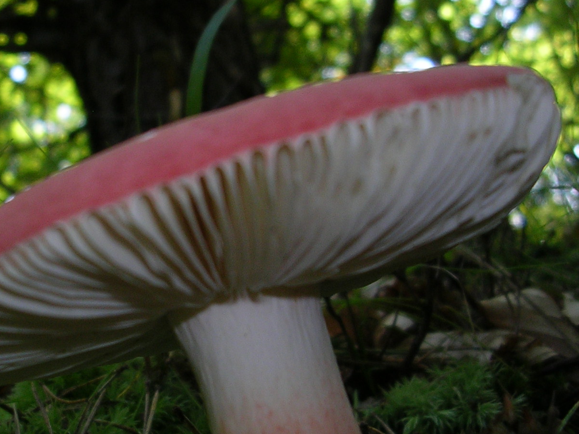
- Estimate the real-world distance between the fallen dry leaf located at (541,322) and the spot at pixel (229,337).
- Best guess: 11.5 cm.
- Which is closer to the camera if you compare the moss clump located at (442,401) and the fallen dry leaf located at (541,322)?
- The moss clump, it seems.
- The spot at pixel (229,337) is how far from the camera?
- Looks like 14.3 cm.
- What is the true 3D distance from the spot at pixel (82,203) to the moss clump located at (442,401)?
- Looks like 11.3 cm.
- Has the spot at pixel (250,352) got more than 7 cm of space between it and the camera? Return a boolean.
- true
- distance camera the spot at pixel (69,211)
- The spot at pixel (69,211) sits about 10.6 cm away.
